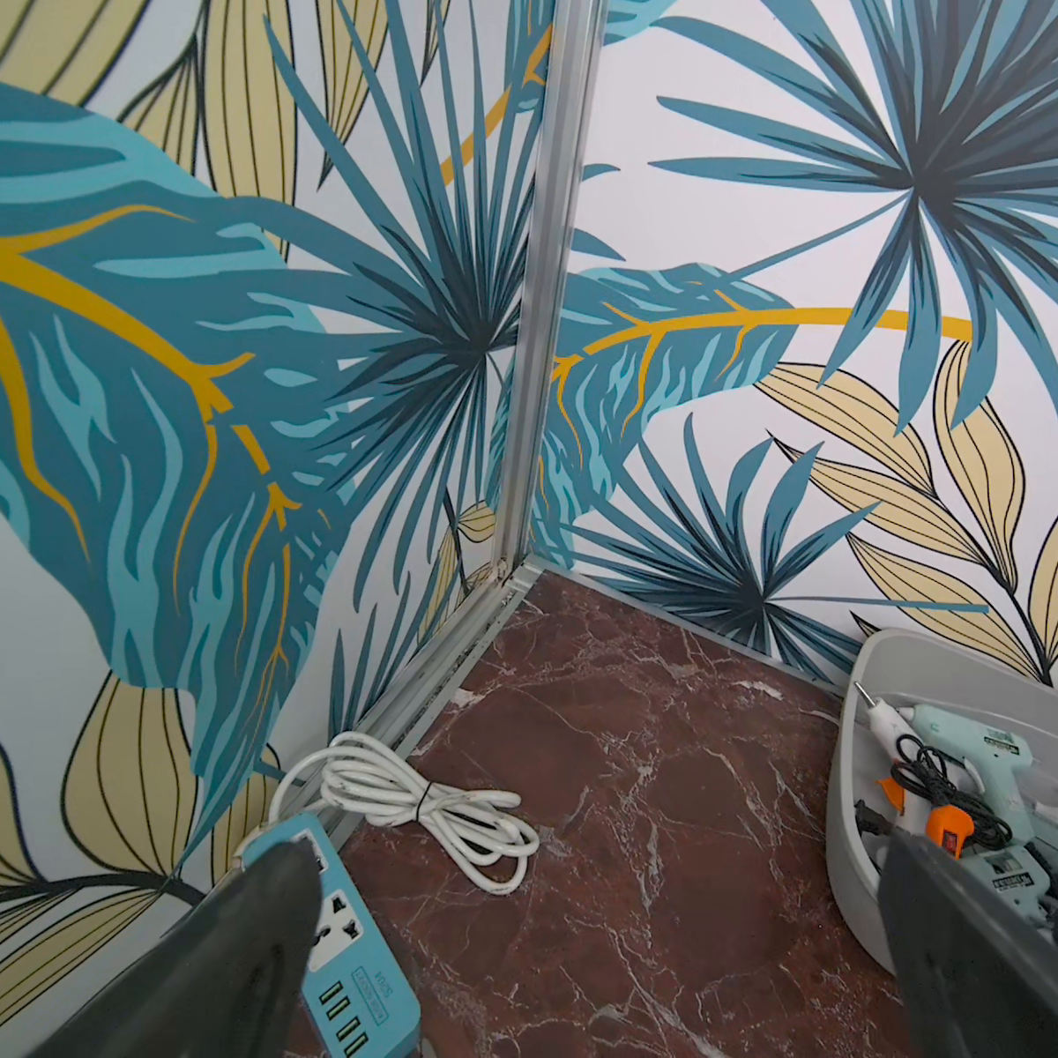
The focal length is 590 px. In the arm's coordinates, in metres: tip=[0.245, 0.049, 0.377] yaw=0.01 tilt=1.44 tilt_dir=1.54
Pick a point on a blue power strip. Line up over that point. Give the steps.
Blue power strip: at (357, 960)
Where the gripper would land: below the picture
Error right in the picture ≈ -0.065 m
Error up in the picture ≈ 0.111 m
Picture right, in the arm's axes = (cos(yaw), sin(yaw)) = (cos(0.01), sin(0.01)) = (1.000, 0.010)
Picture up, in the arm's axes = (-sin(yaw), cos(yaw)) = (-0.010, 1.000)
Move = error right × picture right + error up × picture up = -0.065 × (1.000, 0.010) + 0.111 × (-0.010, 1.000) = (-0.066, 0.110) m
Target = tip + move = (0.245, 0.049) + (-0.066, 0.110) = (0.179, 0.159) m
Length of the move = √((-0.066)² + 0.110²) = 0.128 m
Lined up to begin with (within 0.02 m)? 0.128 ≥ 0.02, so no
